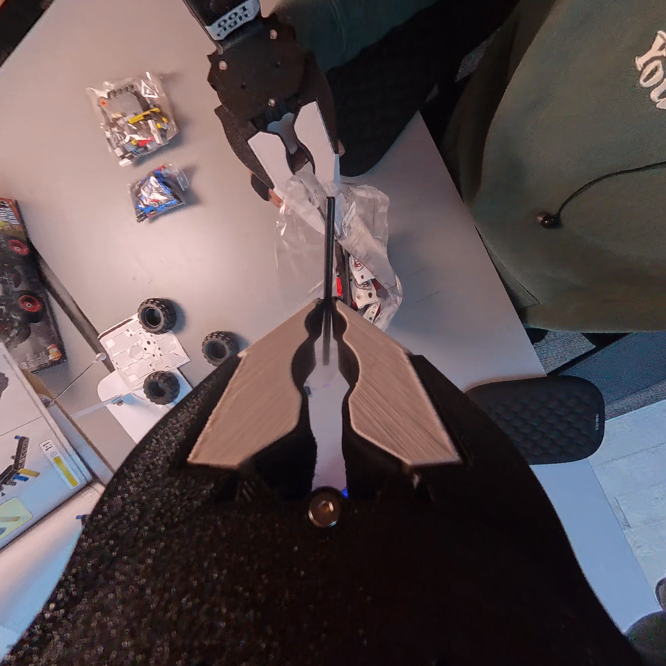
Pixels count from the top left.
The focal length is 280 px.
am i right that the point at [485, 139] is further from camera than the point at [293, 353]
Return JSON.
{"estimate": true}
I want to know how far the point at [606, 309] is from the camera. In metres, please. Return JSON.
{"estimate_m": 0.287}
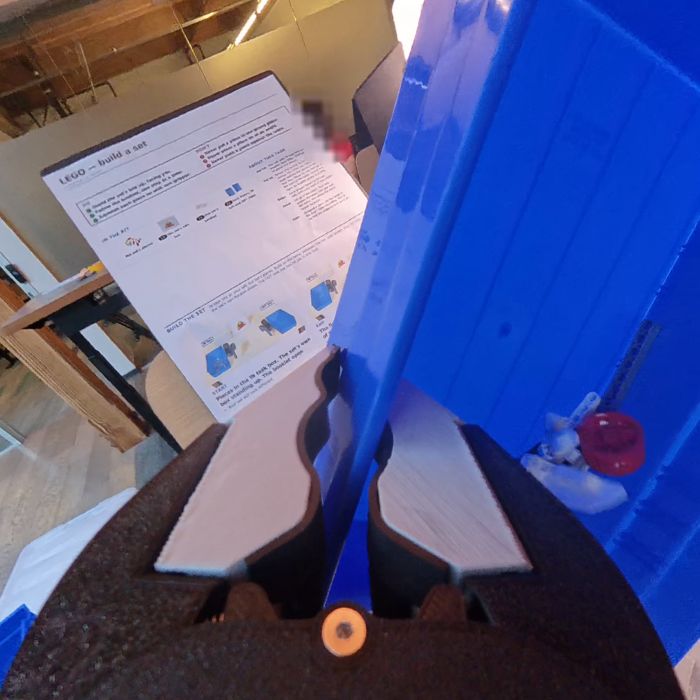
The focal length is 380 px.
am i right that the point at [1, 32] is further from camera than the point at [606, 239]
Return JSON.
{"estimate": true}
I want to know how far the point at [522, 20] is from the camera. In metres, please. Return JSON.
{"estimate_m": 0.075}
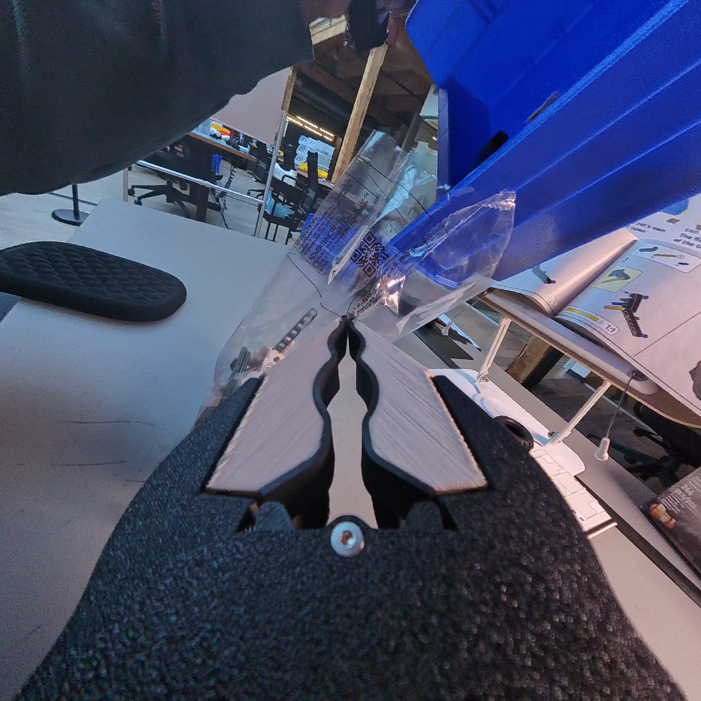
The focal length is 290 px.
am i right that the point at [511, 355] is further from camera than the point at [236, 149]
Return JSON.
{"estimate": true}
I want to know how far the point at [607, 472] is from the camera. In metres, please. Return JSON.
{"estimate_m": 0.440}
